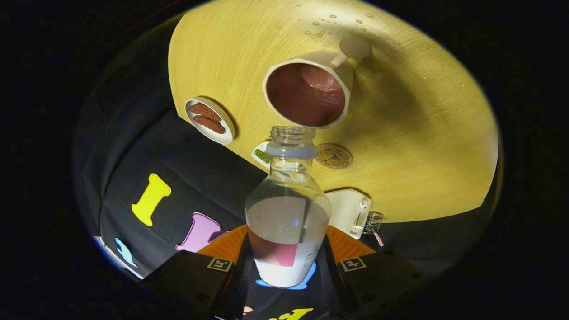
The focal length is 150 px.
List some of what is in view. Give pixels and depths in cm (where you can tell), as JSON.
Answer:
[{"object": "cup", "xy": [307, 90], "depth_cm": 19.3}, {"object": "uncapped bottle", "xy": [287, 215], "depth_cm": 7.8}, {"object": "coaster", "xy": [335, 155], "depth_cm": 31.5}, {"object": "wooden table", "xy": [425, 133]}]

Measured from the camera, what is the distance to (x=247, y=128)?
39.5 cm

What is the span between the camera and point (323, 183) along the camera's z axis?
0.466 metres

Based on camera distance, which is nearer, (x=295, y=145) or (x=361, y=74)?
(x=295, y=145)

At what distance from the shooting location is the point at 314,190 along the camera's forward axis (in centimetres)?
9.0

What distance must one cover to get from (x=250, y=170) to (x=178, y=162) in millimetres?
380

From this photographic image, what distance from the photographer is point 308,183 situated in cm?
9.0

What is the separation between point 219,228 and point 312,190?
0.639m

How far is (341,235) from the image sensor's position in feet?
0.332

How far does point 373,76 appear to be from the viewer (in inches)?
5.60

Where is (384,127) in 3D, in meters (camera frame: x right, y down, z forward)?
(0.171, -0.067, 0.206)

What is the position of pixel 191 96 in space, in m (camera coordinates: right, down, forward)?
(-0.285, -0.229, 0.348)

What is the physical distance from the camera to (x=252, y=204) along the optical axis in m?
0.090

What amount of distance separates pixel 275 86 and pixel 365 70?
0.421 feet

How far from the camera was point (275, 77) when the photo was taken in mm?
131

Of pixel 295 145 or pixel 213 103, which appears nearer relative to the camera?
pixel 295 145

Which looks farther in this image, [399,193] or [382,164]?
[399,193]

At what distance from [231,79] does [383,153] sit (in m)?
0.361
